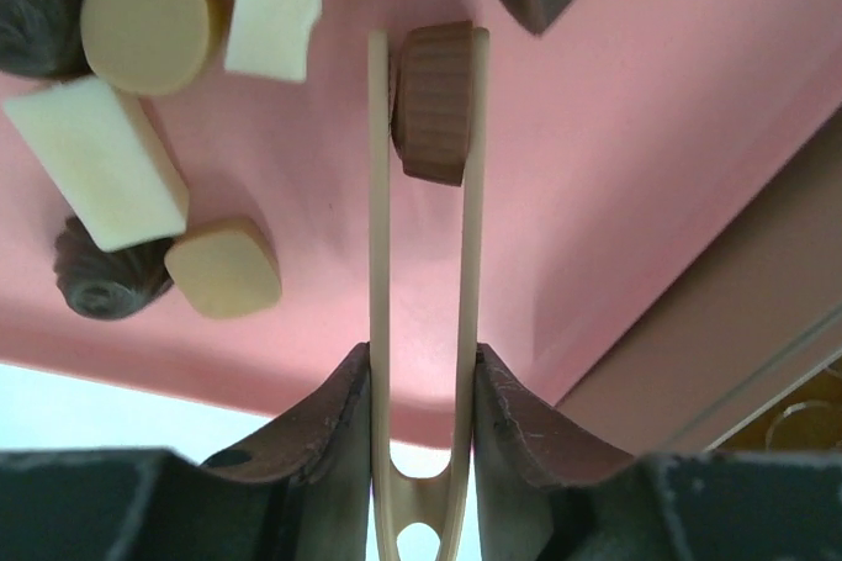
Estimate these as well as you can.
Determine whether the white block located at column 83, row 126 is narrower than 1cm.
Nope.
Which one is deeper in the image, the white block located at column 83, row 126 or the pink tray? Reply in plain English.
The pink tray is further away.
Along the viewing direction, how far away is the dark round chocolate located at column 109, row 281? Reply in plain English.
Its depth is about 12.9cm.
